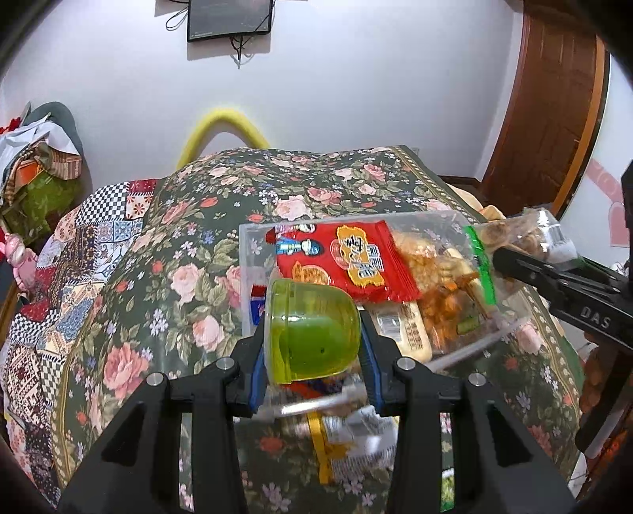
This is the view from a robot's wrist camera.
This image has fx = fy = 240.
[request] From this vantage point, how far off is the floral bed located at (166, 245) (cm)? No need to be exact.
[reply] Its depth is about 28 centimeters.
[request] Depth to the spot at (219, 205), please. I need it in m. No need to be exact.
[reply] About 0.34 meters from the camera.
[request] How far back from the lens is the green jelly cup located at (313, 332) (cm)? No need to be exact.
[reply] 9 centimeters, roughly.
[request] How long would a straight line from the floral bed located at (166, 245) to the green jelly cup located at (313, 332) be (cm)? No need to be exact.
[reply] Looks like 27 centimeters.
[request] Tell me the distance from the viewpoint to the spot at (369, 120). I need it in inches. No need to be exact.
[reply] Roughly 52 inches from the viewpoint.
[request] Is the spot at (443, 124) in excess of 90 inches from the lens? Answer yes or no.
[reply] No.
